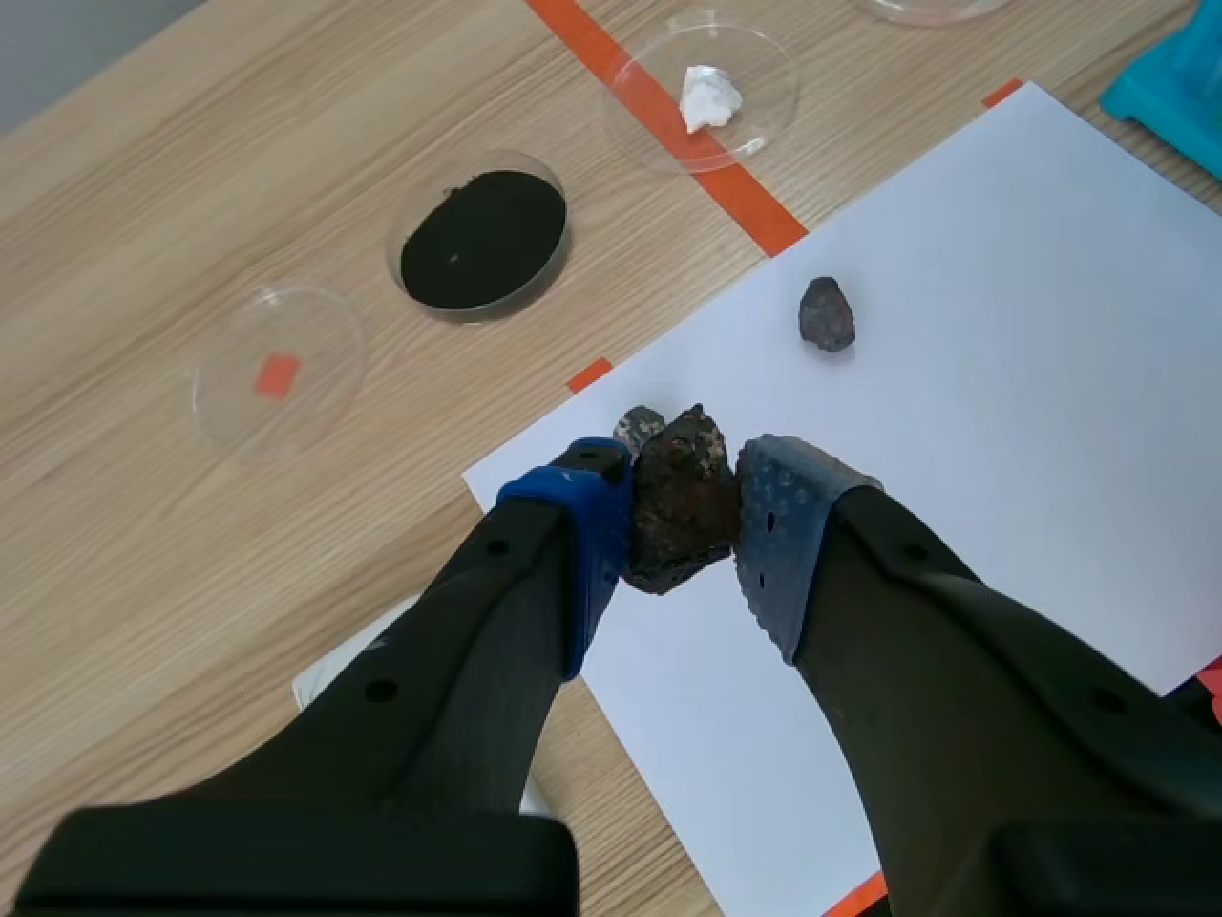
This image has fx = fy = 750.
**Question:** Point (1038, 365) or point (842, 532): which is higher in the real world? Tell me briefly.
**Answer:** The one that's higher is point (842, 532).

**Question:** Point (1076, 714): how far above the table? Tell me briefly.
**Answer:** Measured up from the table, point (1076, 714) is at 7.4 in.

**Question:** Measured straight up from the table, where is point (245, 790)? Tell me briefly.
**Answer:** Measured up from the table, point (245, 790) is at 8.1 in.

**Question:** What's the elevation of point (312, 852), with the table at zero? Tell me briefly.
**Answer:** Measured up from the table, point (312, 852) is at 8.6 in.

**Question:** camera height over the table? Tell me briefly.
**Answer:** The camera is 10.6 in above the table.

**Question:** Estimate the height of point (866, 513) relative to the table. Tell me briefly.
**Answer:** Measured up from the table, point (866, 513) is at 6.3 in.

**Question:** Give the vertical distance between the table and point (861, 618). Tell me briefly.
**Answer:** Relative to the table, the height of point (861, 618) is 6.3 in.

